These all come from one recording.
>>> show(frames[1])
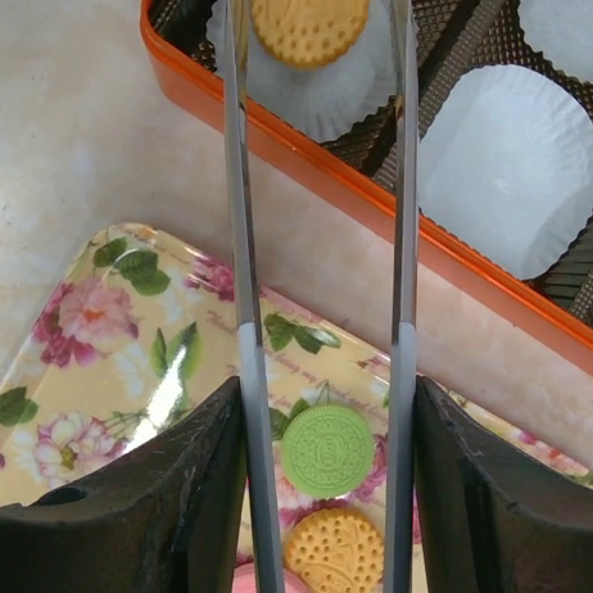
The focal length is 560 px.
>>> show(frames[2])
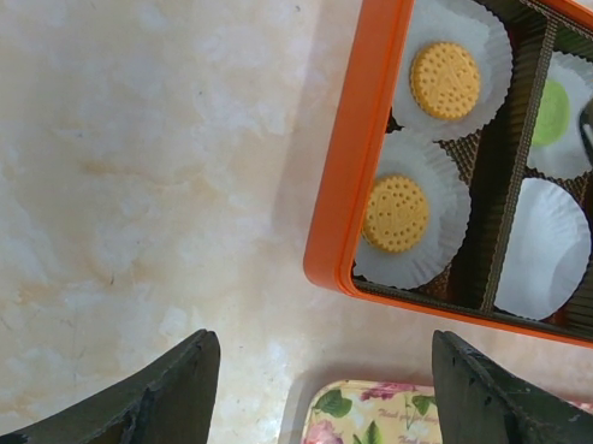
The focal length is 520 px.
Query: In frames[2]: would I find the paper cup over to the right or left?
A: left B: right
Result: B: right
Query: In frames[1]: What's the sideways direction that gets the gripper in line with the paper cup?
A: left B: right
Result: B: right
